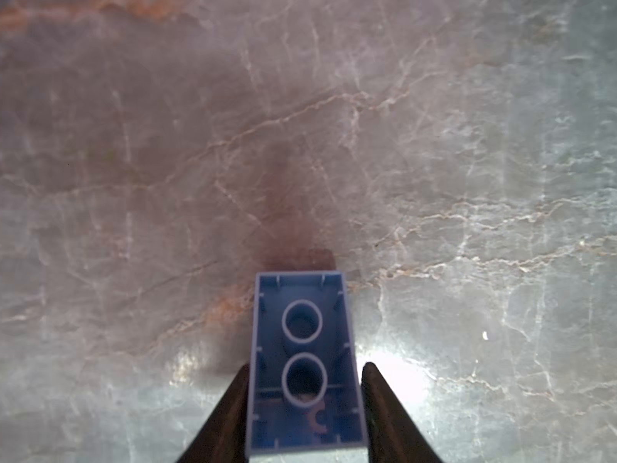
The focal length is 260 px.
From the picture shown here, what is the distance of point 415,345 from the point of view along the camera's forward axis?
10.9 centimetres

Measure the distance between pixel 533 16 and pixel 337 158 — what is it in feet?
0.284

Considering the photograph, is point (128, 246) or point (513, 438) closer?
point (128, 246)

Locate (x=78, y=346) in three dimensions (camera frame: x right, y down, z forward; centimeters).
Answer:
(-8.5, 4.0, 9.7)

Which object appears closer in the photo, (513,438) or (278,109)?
(278,109)

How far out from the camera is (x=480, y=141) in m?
0.099

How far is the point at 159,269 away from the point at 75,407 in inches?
2.40

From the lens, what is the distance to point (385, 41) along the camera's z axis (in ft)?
0.301

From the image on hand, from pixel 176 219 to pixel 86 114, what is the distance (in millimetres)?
43

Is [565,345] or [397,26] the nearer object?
[397,26]

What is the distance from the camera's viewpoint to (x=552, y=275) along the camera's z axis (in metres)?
0.110

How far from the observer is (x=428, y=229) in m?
0.102

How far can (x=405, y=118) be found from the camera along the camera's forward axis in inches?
3.77

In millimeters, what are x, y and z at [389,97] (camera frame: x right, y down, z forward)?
(30, -45, 94)

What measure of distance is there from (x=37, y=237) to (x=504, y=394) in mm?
195

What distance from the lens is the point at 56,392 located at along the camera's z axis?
3.87 inches

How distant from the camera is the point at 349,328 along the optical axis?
0.265 ft

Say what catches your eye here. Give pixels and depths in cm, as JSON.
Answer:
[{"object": "upturned blue brick", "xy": [301, 305], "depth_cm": 8.6}, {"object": "desk", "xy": [101, 160], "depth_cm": 8.9}]
